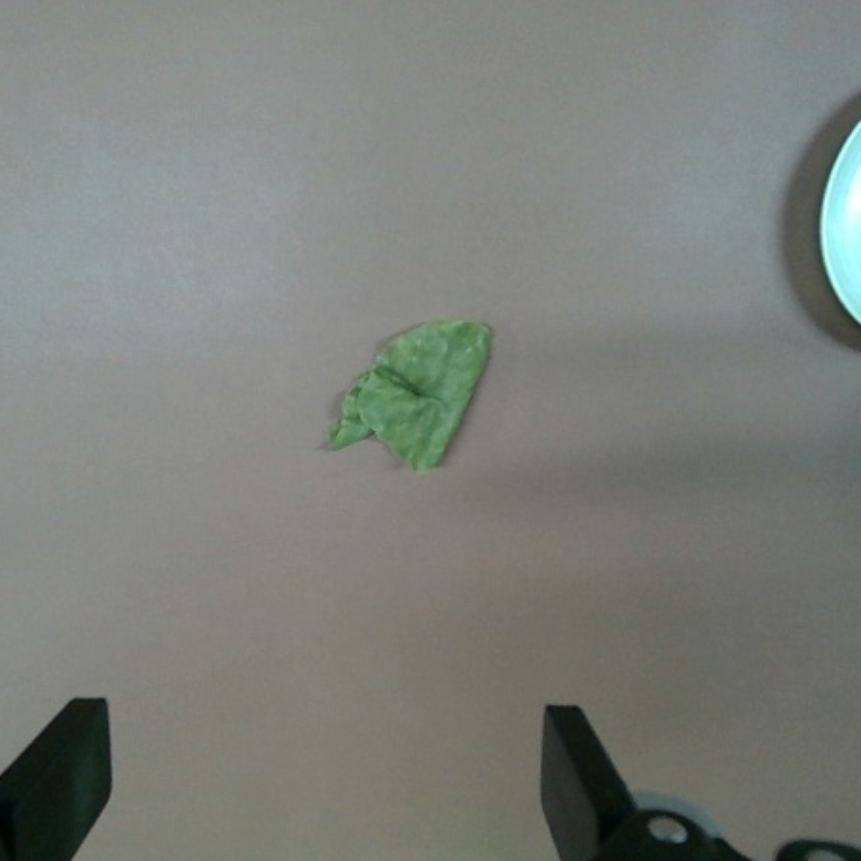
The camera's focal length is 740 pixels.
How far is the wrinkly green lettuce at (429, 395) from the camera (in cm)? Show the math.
Physical size ≈ 7.6 cm
Endpoints: (371, 368), (463, 412)
Size in the image = √((463 - 371)² + (412 - 368)²) = 102 px
Distance = focal length × physical size / size in the image = 740 × 7.6 / 102 = 55.1 cm
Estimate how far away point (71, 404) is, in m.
0.569
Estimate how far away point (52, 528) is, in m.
0.593
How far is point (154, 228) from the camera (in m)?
0.537
